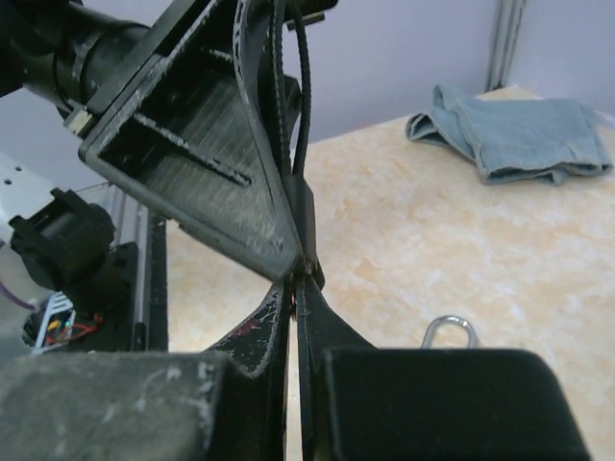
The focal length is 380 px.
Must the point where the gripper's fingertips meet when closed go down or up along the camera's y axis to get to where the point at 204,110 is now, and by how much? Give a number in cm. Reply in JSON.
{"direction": "up", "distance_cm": 6.8}

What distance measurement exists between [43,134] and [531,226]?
2.478 feet

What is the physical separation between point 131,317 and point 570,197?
1.883ft

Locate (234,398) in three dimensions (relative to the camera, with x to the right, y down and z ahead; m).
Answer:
(-0.007, 0.015, 0.035)

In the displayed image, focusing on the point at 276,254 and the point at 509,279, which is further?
the point at 509,279

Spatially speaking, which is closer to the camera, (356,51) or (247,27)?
(247,27)

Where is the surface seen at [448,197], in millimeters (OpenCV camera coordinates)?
(196, -50, 522)

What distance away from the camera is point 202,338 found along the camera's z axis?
417mm

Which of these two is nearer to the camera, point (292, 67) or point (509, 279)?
point (509, 279)

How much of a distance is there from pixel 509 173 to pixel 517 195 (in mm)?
36

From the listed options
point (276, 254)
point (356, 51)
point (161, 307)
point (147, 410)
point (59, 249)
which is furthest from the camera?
point (356, 51)

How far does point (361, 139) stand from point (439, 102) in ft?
0.486

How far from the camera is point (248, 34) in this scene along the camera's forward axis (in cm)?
14.4

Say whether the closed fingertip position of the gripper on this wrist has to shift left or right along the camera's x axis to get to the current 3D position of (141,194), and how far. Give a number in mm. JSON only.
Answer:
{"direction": "left", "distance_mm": 55}

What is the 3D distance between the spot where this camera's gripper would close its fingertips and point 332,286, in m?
0.296

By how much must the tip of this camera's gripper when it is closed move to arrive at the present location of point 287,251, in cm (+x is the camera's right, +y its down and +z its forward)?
(-0.3, -1.4, -2.6)

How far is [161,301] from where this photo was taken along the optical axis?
18.57 inches

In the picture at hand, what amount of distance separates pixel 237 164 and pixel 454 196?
44.9 centimetres

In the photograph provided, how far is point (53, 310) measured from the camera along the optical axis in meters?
0.477

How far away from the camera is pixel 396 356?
0.113 feet

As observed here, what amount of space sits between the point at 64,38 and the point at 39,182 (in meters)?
0.257

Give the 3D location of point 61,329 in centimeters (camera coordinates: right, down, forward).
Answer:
(-29.6, 11.6, 44.9)

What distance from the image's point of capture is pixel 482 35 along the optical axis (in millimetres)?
720

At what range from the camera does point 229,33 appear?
153mm

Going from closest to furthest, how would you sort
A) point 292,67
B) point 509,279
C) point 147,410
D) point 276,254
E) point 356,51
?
point 147,410 → point 276,254 → point 509,279 → point 292,67 → point 356,51

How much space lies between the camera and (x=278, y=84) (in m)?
0.153

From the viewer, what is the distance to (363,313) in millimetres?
406
